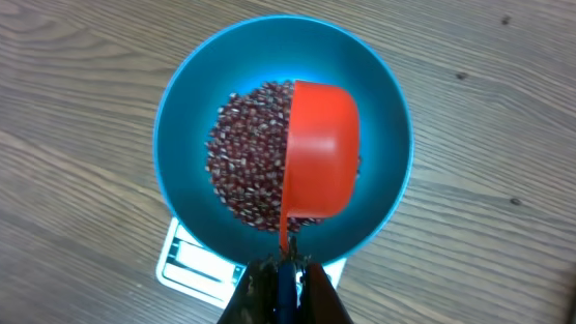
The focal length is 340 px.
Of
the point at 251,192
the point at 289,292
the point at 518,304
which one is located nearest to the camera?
the point at 289,292

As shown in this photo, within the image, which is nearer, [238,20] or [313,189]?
[313,189]

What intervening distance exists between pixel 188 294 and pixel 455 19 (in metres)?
0.36

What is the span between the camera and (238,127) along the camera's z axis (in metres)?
0.27

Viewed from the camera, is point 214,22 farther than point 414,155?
Yes

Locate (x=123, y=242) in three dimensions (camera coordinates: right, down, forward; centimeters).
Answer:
(-15.4, 7.6, 31.9)

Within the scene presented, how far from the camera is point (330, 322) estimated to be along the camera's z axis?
0.203ft

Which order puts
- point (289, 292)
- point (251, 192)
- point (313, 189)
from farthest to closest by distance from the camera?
point (251, 192)
point (313, 189)
point (289, 292)

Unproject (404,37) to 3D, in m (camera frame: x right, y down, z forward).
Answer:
(0.113, -0.121, 0.320)

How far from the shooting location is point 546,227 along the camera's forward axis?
296 millimetres

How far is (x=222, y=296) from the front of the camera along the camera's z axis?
294 mm

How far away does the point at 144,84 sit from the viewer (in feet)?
1.09

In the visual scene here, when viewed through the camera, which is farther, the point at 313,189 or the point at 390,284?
the point at 390,284

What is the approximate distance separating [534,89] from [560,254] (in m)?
0.15

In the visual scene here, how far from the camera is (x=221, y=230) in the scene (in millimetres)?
243

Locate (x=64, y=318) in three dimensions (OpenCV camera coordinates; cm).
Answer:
(-20.7, 14.5, 31.7)

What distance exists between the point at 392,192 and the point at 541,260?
7.46 inches

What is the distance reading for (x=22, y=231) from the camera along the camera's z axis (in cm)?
32.7

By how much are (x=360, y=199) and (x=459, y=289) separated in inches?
5.29

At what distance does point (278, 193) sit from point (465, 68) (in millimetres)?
216

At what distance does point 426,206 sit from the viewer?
0.30m

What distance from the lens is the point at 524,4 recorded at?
315 mm

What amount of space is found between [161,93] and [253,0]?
0.13 meters
